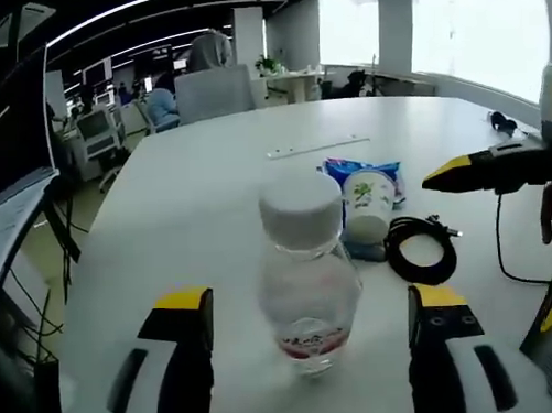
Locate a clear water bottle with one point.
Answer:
(307,274)

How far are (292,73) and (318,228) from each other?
368.7 cm

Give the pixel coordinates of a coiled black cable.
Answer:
[422,249]

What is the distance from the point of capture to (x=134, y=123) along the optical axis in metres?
3.970

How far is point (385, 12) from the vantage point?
203.8 cm

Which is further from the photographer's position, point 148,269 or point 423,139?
point 423,139

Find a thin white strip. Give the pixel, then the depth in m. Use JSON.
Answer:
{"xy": [316, 148], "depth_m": 0.568}

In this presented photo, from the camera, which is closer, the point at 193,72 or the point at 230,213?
the point at 230,213

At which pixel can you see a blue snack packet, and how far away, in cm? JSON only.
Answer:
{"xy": [339, 169], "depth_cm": 36.7}

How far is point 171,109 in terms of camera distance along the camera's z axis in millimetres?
2074

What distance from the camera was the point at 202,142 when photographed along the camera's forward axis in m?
0.714

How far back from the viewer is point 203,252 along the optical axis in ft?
1.026

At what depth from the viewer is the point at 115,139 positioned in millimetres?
2017

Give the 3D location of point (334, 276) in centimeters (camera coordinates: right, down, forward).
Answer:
(2.5, 3.1, 9.6)

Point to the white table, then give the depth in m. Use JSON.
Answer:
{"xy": [204, 196], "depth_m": 0.435}

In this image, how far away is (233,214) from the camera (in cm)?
38.0

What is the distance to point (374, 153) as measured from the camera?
517mm

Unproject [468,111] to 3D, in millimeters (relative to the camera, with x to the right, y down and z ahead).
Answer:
(1120, -549, 936)

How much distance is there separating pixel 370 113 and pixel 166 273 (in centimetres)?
89.5

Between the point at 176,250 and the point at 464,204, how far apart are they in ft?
1.597

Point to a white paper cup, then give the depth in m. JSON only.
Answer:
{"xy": [369, 207], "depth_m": 0.252}

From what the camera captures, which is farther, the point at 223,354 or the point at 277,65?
the point at 277,65

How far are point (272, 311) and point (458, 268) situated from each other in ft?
0.861
